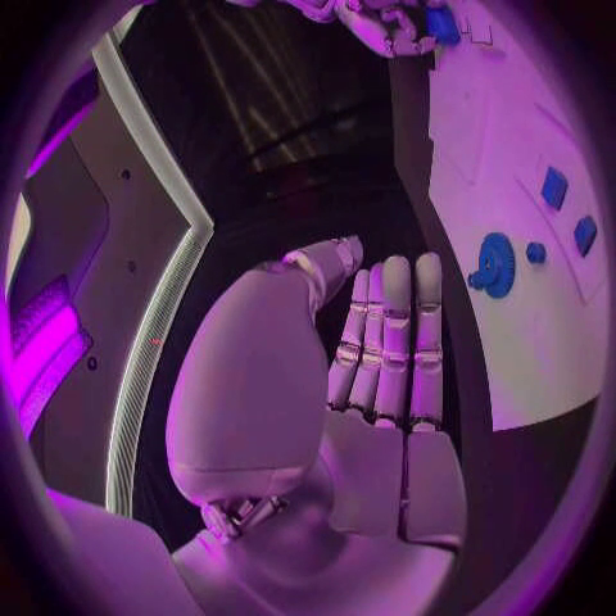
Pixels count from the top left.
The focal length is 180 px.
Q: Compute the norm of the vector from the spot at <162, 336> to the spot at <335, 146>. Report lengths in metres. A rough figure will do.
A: Approx. 1.55 metres
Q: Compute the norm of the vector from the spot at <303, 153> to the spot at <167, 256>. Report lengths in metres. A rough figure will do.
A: Approx. 1.16 metres
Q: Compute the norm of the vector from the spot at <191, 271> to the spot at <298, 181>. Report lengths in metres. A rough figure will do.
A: Approx. 0.99 metres
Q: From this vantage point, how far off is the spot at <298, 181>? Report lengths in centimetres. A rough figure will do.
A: Approx. 121 centimetres
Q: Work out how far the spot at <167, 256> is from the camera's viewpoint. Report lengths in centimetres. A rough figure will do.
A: Approx. 101 centimetres
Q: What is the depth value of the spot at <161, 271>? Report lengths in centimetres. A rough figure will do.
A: Approx. 97 centimetres
